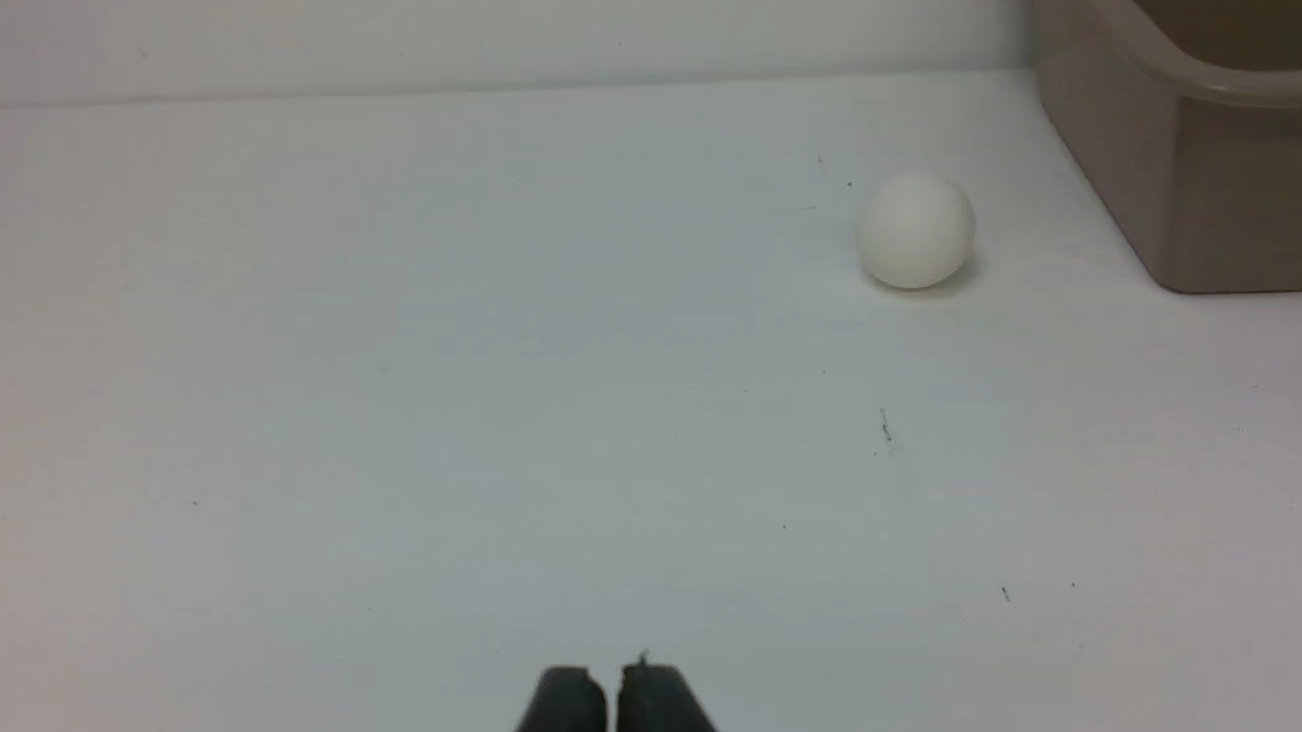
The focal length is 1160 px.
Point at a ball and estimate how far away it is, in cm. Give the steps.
Location: (914, 232)
Endpoints: (856, 232), (975, 232)
Span in pixels = 975 - 856 = 119 px
Physical span ≈ 4.0 cm
Depth = focal length * physical span / span in pixels = 1160 * 4.0 / 119 = 39.0 cm
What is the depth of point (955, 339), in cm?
39.3
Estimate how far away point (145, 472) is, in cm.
35.5
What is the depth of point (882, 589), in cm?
31.0
